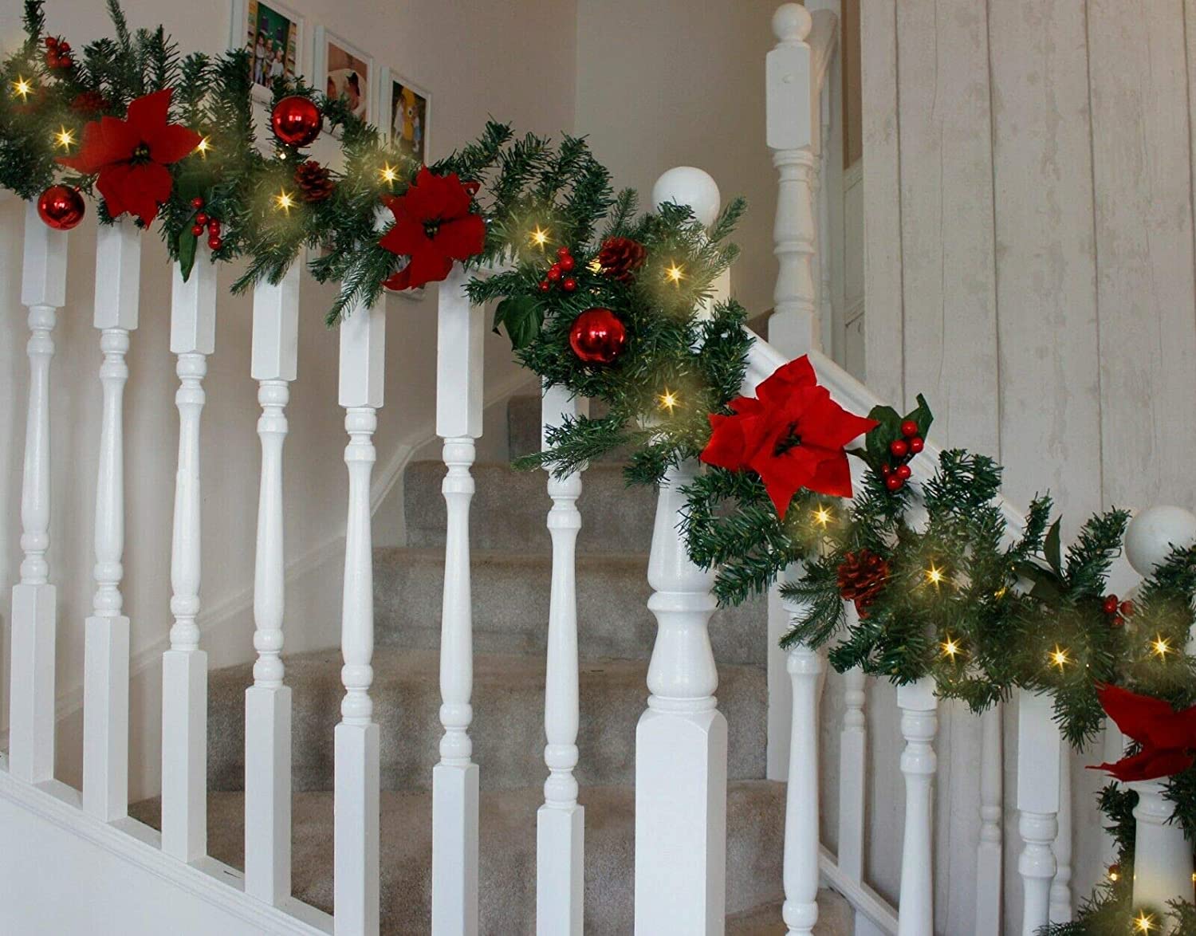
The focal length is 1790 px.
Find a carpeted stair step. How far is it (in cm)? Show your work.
Location: (490, 718)
Edges: (208, 718), (763, 718)
Size in pixels = 763 - 208 = 555 px
Physical size ≈ 88.4 cm
Distance = focal length × physical size / size in pixels = 1790 × 88.4 / 555 = 285.1 cm
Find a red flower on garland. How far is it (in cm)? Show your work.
Location: (788, 437)
Edges: (710, 428), (871, 428)
Size in pixels = 871 - 710 = 161 px
Physical size ≈ 16.7 cm
Distance = focal length × physical size / size in pixels = 1790 × 16.7 / 161 = 185.7 cm
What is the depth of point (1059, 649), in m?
1.971
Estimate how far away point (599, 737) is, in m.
2.811
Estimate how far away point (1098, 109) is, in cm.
289.3
